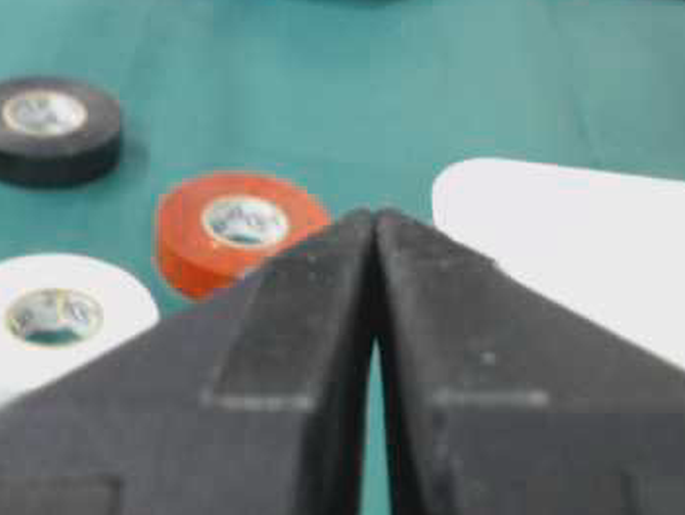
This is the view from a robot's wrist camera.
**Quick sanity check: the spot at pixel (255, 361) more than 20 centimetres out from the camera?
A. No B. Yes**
A

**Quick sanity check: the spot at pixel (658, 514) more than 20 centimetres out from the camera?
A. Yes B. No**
B

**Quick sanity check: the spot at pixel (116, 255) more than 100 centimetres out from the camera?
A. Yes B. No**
B

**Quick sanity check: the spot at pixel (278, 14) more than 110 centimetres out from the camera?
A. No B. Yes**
A

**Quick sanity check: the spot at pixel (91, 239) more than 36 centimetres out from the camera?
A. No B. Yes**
B

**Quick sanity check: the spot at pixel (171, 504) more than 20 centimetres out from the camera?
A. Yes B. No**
B

